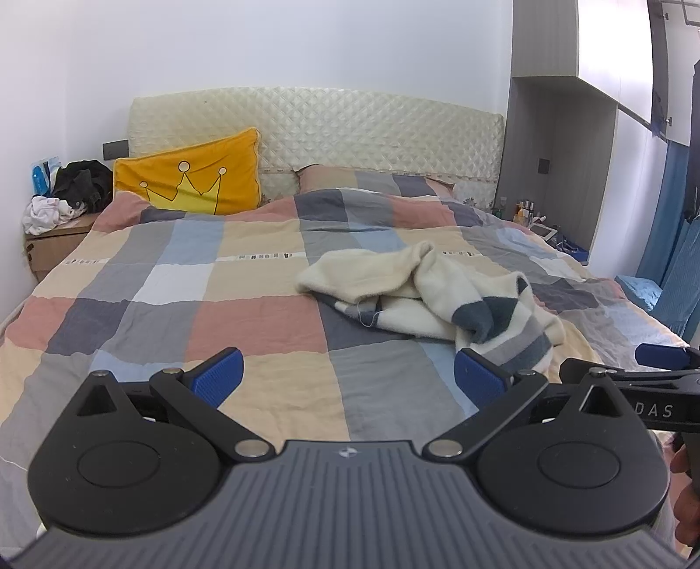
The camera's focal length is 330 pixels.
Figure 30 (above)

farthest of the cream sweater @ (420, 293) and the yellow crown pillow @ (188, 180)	yellow crown pillow
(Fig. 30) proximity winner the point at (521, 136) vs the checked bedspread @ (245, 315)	checked bedspread @ (245, 315)
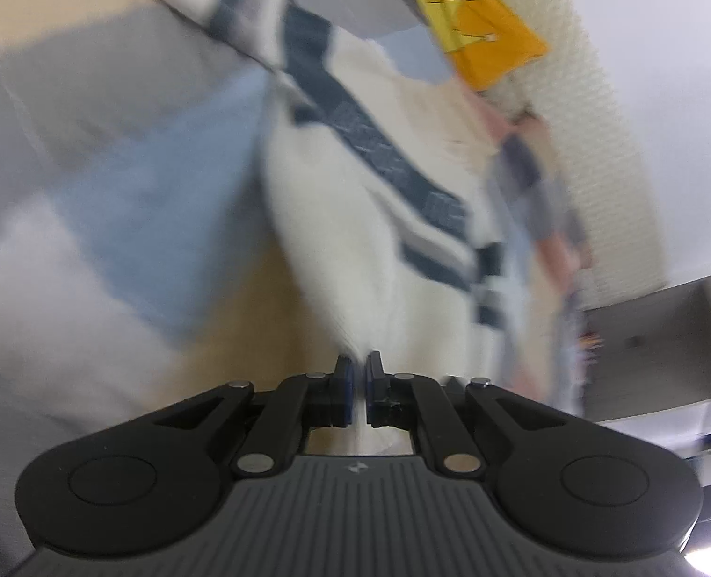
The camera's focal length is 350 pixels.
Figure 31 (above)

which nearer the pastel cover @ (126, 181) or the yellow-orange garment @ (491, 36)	pastel cover
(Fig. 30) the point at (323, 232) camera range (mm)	1012
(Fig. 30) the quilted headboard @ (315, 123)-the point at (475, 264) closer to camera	point at (475, 264)
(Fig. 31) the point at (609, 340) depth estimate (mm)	1520
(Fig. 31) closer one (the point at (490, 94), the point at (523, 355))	point at (523, 355)
